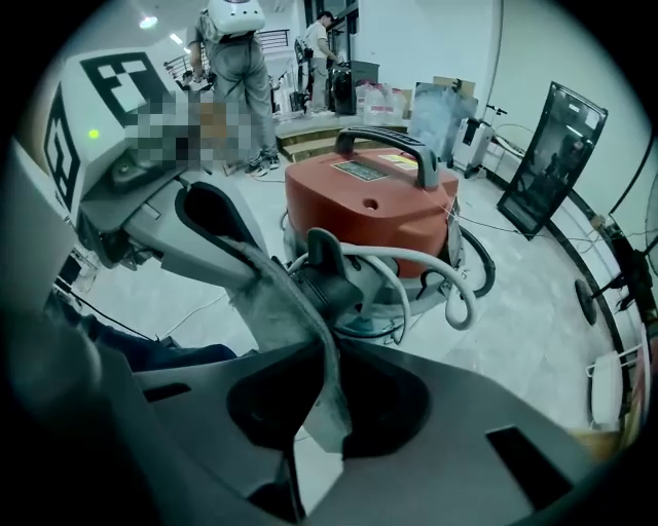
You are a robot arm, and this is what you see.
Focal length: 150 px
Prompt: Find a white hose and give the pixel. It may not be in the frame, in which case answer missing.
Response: [452, 293]

